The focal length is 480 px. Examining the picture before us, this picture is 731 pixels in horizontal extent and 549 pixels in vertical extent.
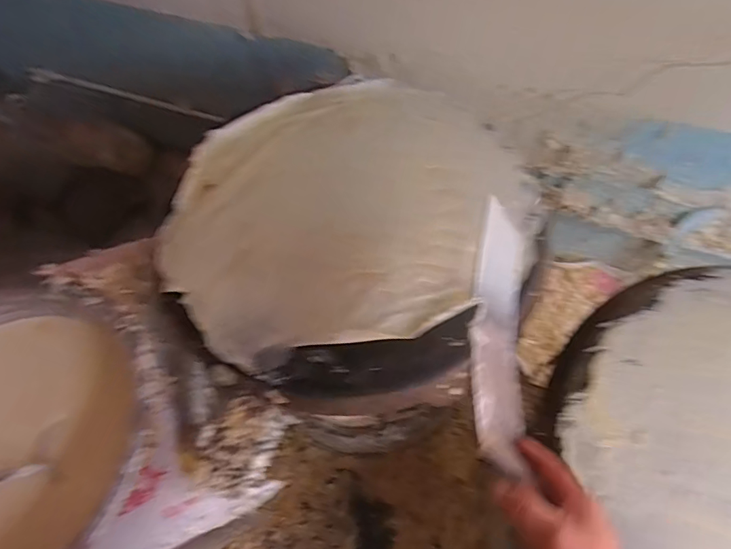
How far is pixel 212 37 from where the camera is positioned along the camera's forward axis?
4.379 ft

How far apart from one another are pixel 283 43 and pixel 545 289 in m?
1.06

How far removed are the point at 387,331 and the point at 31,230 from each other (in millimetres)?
1702

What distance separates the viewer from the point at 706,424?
1.868ft

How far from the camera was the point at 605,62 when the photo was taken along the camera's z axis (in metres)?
0.95

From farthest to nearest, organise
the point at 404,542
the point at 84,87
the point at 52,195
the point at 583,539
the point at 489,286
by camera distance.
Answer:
the point at 52,195 → the point at 84,87 → the point at 404,542 → the point at 489,286 → the point at 583,539

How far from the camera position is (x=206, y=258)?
2.491ft

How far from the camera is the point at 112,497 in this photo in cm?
57.7

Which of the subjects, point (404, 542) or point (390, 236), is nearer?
point (390, 236)

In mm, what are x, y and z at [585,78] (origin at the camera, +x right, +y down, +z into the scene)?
(459, -409, 985)

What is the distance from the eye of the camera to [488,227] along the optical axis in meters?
0.48

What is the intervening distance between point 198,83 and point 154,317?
92.8 cm

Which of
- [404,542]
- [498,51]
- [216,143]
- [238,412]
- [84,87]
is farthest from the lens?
[84,87]

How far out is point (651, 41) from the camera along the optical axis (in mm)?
891

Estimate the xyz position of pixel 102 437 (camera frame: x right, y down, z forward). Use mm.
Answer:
(-388, 242, 711)

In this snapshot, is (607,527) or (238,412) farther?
(238,412)

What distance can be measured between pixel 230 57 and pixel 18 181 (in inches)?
40.42

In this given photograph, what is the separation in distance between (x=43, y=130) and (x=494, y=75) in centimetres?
154.7

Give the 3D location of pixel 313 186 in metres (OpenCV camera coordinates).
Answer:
(-0.086, -0.146, 0.794)

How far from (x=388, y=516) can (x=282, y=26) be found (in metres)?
1.25

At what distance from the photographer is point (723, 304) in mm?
664

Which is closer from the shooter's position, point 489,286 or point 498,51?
point 489,286

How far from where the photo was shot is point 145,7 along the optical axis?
1383 mm
